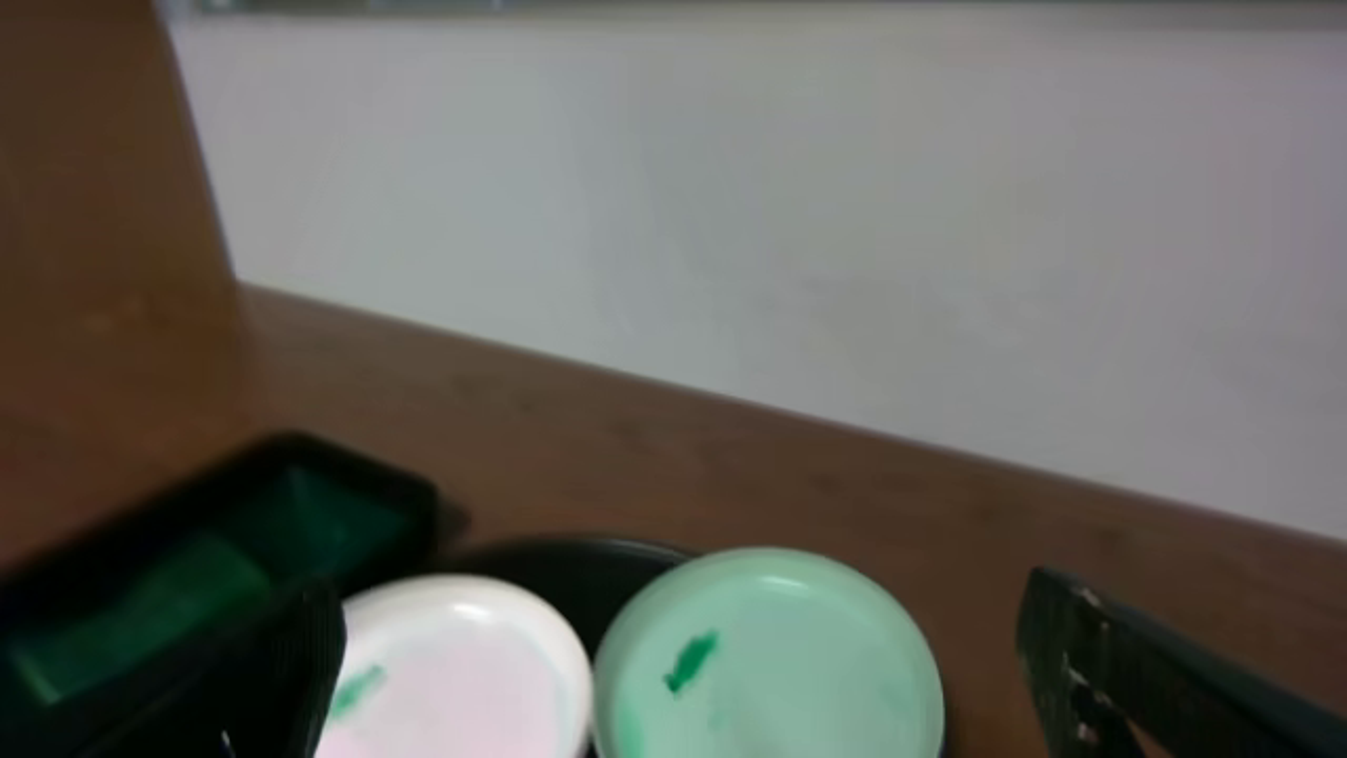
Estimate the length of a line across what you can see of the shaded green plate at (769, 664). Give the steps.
Physical size ≈ 18.6 cm
Edge pixels: (600, 653), (931, 653)
Size in the image = 931 − 600 = 331 px
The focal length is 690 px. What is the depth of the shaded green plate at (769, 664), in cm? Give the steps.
Depth = focal length × physical size ÷ size in the image = 690 × 18.6 ÷ 331 = 38.8 cm
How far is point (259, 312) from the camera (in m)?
0.91
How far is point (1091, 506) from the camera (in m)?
0.56
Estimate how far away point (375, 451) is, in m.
0.62
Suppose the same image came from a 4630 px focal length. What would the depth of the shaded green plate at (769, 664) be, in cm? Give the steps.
Depth = focal length × physical size ÷ size in the image = 4630 × 18.6 ÷ 331 = 260.2 cm
